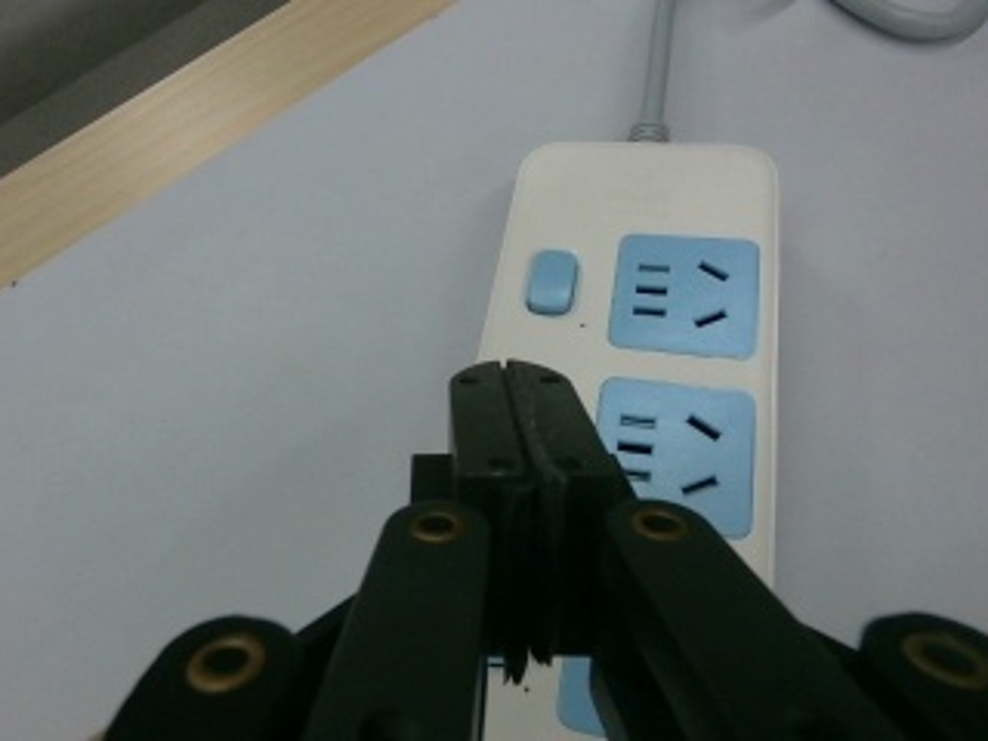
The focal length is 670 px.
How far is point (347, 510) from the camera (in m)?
0.190
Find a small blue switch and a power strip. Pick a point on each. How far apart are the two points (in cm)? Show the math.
Small blue switch: at (554, 273), depth: about 17.5 cm
Power strip: at (634, 294), depth: about 16.9 cm
Gap across the image: about 2.0 cm
Depth gap = 17.5 - 16.9 = 0.6 cm
Distance = sqrt(gap across the image^2 + depth gap^2) = sqrt(2.0^2 + 0.6^2) = 2.1 cm
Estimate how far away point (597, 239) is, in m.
0.179
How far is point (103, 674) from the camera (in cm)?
18.2
